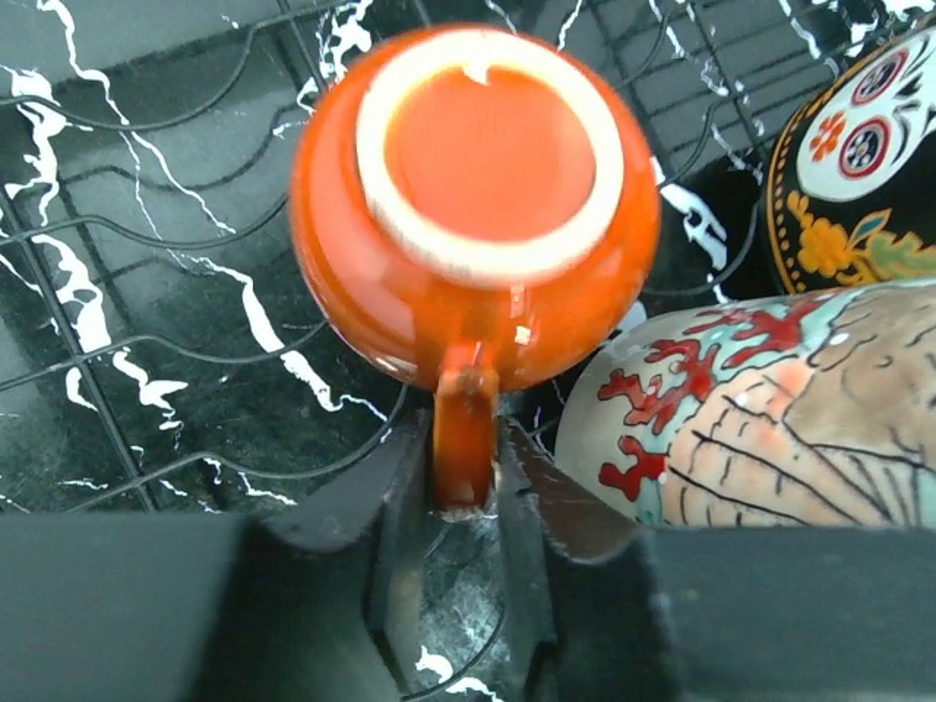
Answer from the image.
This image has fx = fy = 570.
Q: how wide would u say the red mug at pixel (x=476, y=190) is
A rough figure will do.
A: Looks like 8 centimetres.
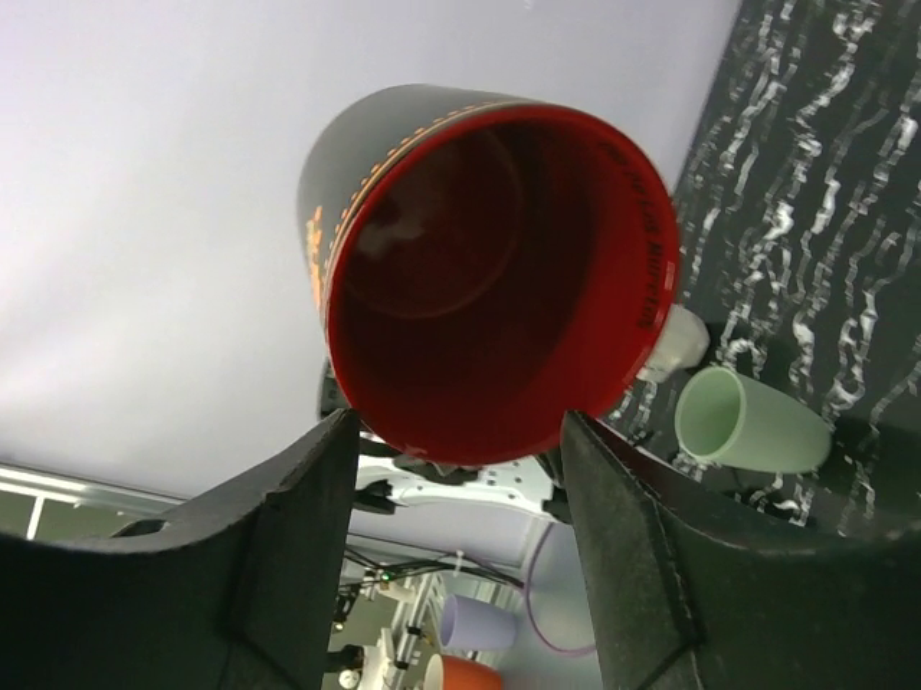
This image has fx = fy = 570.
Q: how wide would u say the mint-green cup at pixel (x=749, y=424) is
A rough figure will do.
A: Looks like 7 centimetres.
